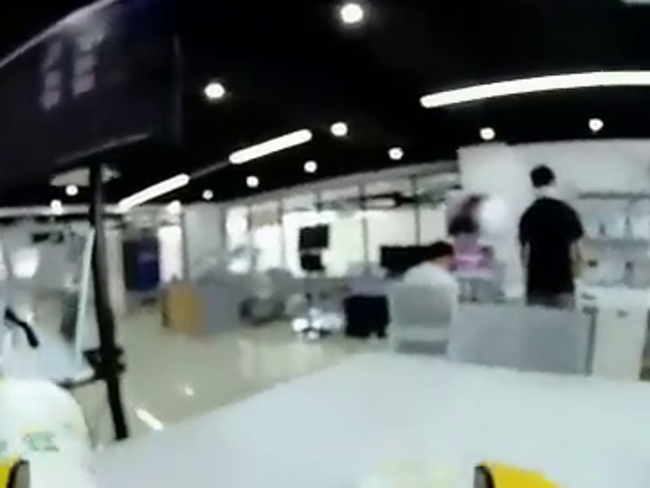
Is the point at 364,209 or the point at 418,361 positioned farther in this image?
the point at 364,209

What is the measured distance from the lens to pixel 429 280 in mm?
2382

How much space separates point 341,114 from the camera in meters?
4.374

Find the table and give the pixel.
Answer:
[589, 456]

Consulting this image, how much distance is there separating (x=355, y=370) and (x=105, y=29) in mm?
1050

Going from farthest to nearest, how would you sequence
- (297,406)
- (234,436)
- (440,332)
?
(440,332), (297,406), (234,436)

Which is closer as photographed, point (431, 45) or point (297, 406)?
point (297, 406)

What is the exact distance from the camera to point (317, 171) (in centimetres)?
637.2

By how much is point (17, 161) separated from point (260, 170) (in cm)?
562.8

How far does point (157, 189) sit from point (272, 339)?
3.007 m

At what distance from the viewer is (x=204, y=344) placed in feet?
16.214

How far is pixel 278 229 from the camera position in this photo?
6208 mm

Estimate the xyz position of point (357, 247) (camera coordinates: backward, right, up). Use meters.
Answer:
(-6.347, 0.539, -0.053)

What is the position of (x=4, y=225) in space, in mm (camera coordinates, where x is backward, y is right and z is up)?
(-4585, -5059, 505)

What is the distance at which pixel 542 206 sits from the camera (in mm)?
2172

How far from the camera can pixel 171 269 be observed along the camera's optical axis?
5.792 meters

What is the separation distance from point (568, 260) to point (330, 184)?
4696 mm

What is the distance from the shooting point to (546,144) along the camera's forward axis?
14.352 feet
